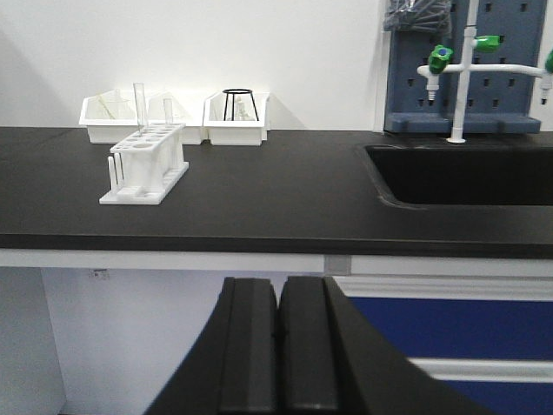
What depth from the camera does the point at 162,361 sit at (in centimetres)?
120.2

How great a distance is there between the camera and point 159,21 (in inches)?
47.87

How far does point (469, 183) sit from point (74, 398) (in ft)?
4.101

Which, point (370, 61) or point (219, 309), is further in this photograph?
point (370, 61)

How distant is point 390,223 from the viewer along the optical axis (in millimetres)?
651

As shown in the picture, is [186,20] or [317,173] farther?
[186,20]

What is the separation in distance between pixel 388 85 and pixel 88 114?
2.694 feet

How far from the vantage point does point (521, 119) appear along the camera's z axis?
3.851 ft

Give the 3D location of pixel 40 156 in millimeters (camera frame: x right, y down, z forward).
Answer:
(-547, -120, 1007)

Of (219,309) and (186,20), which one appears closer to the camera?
(219,309)

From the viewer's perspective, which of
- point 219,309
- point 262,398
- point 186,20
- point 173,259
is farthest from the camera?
point 186,20

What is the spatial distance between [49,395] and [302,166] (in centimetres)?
92.0

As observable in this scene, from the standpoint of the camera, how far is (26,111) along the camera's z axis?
1330 millimetres

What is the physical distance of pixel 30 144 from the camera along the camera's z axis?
111.0 centimetres

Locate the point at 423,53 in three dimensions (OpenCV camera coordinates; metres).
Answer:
(0.406, -0.424, 1.182)

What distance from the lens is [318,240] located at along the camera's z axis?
1.972ft

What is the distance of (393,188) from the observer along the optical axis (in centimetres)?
112.5

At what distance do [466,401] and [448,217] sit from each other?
64.5cm

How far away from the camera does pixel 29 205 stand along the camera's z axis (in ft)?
2.354

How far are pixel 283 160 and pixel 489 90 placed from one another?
0.663 m

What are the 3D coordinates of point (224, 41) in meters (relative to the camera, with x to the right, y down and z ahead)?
(-0.148, -0.477, 1.228)

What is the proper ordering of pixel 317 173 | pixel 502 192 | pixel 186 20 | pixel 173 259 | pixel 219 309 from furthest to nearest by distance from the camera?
1. pixel 186 20
2. pixel 502 192
3. pixel 317 173
4. pixel 173 259
5. pixel 219 309

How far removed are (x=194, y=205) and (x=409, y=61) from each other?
802 mm
